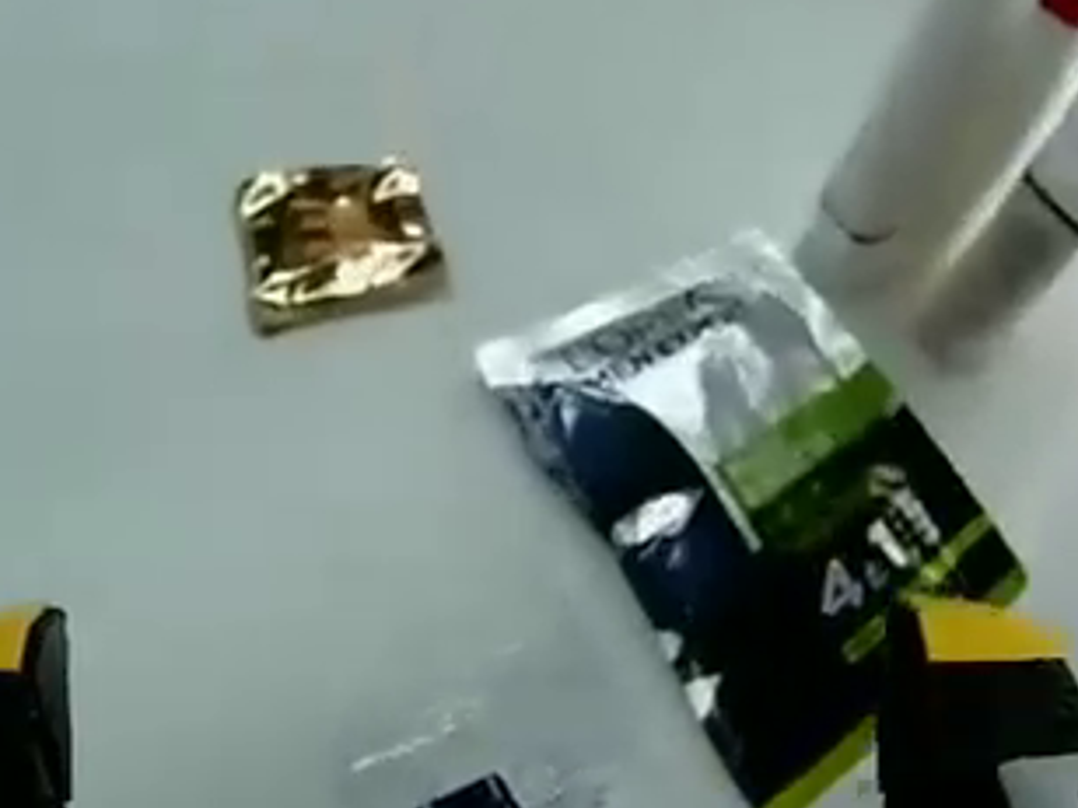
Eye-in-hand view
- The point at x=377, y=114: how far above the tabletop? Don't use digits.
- zero centimetres
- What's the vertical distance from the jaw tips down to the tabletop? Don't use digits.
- six centimetres
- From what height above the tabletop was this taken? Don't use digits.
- nineteen centimetres
